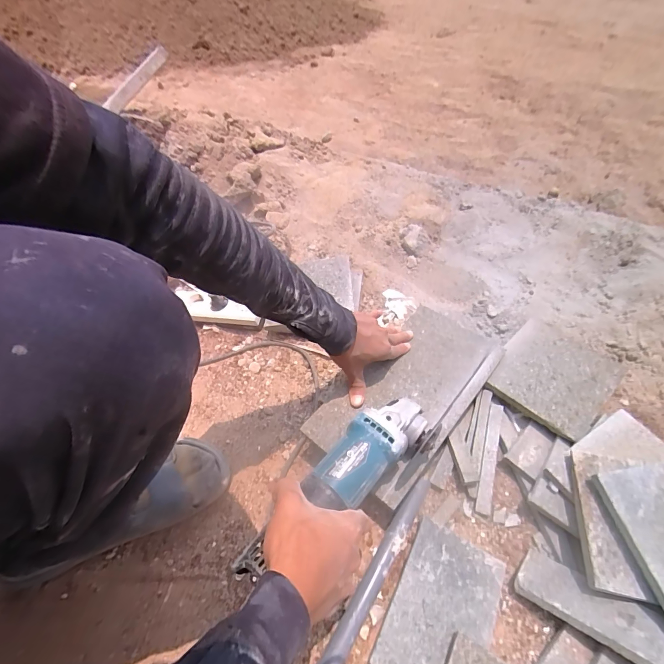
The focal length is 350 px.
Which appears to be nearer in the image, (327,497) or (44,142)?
(44,142)

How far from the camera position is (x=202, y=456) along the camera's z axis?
47.4cm

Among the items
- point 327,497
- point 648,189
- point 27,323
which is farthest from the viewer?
point 648,189

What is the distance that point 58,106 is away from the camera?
174 millimetres

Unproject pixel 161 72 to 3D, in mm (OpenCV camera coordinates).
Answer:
(-923, -1402, 1886)

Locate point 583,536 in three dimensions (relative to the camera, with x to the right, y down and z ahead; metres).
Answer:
(0.269, 0.219, 0.373)

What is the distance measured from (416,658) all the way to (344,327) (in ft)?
1.125

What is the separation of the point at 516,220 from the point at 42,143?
2.668 feet

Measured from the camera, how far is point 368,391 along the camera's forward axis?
490 millimetres

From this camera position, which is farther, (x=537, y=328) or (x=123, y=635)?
(x=537, y=328)

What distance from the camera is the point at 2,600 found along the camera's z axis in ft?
1.313

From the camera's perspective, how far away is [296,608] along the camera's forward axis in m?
0.233

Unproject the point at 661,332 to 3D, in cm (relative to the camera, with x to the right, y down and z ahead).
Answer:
(52.3, 0.1, 55.2)

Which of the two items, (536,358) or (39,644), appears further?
(536,358)

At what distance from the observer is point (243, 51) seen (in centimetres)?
195.0

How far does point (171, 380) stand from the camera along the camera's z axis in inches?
6.34

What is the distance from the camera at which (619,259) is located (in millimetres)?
672

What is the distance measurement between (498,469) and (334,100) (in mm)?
1709

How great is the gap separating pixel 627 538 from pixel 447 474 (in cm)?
18.6

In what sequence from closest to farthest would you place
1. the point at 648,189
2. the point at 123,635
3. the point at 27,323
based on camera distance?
the point at 27,323
the point at 123,635
the point at 648,189

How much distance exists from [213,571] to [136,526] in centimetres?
10.5

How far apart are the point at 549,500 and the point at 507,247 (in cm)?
47.0

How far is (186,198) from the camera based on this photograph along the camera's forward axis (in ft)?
0.796
